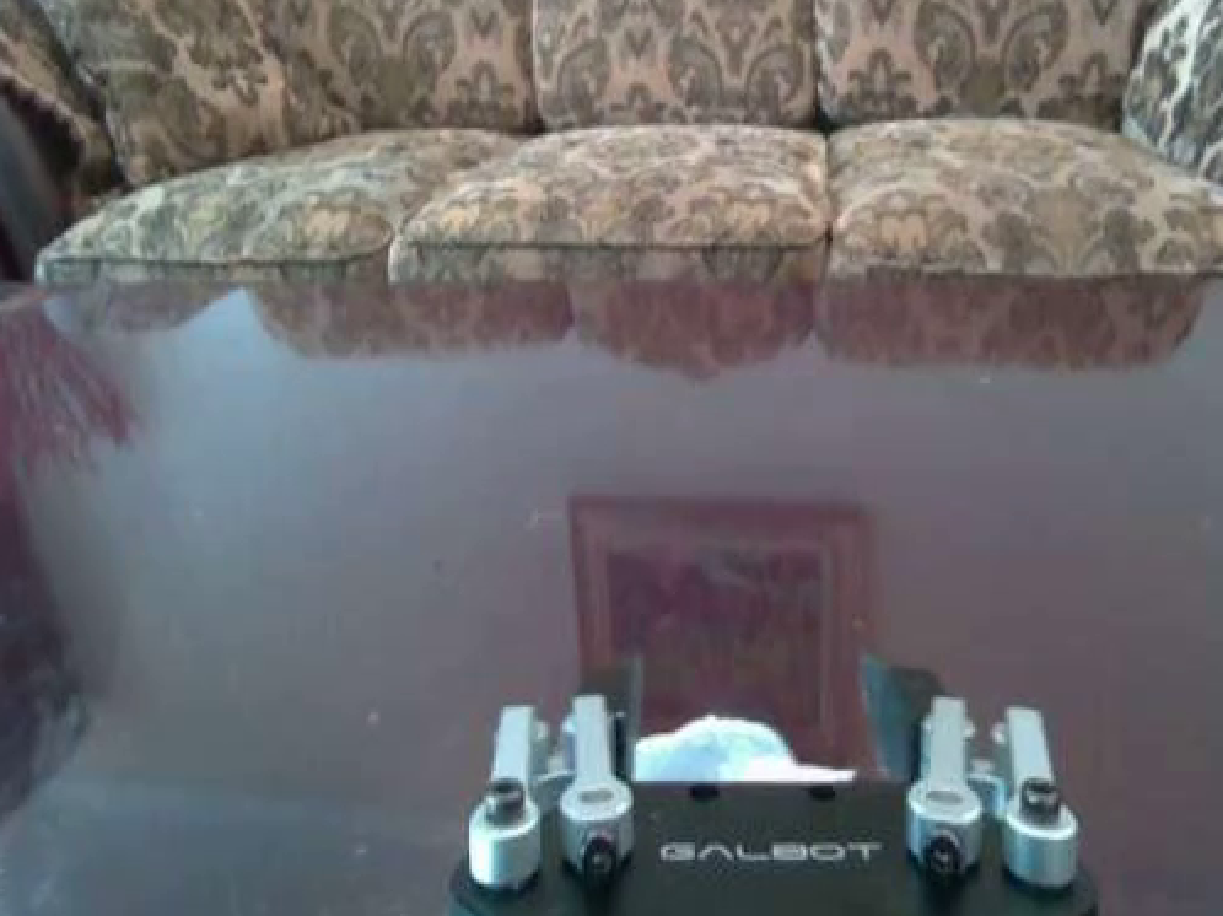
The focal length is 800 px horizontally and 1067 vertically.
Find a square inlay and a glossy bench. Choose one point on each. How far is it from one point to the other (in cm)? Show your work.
Square inlay: pixel (718, 588), depth ≈ 33.0 cm
Glossy bench: pixel (1135, 568), depth ≈ 32.7 cm
Gap across the image ≈ 17.1 cm
Depth gap = 33.0 - 32.7 = 0.3 cm
Distance = √(gap across the image² + depth gap²) = √(17.1² + 0.3²) = 17.1 cm
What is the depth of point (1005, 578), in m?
0.327
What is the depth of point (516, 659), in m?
0.301
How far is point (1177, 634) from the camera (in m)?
0.295
